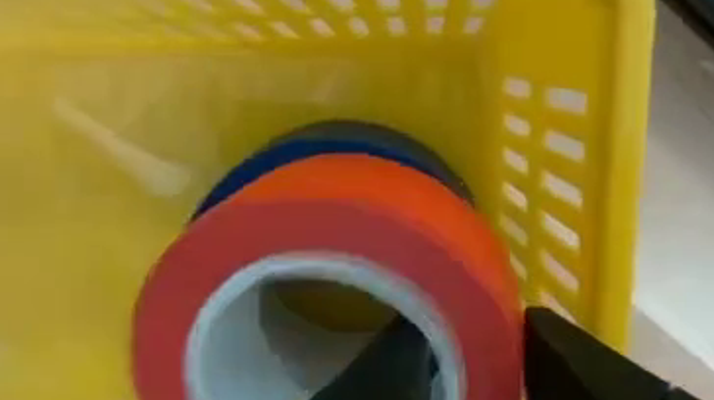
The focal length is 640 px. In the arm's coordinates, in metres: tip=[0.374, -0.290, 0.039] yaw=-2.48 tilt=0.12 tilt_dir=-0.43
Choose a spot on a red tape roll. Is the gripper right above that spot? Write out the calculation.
Red tape roll: at (395, 218)
Where the gripper would land: (490, 344)
Offset right in the picture ≈ -0.015 m
Offset up in the picture ≈ 0.025 m
Picture right, in the arm's axes = (cos(yaw), sin(yaw)) = (cos(-2.48), sin(-2.48)) = (-0.789, -0.614)
Picture up, in the arm's axes = (-sin(yaw), cos(yaw)) = (0.614, -0.789)
Move = offset right * picture right + offset up * picture up = -0.015 * (-0.789, -0.614) + 0.025 * (0.614, -0.789) = (0.027, -0.011) m
New position = tip + move = (0.374, -0.290) + (0.027, -0.011) = (0.401, -0.301) m
Length of the move = sqrt(0.027^2 + (-0.011)^2) = 0.029 m
Lined up (within 0.02 m)? 0.029 >= 0.02, so no
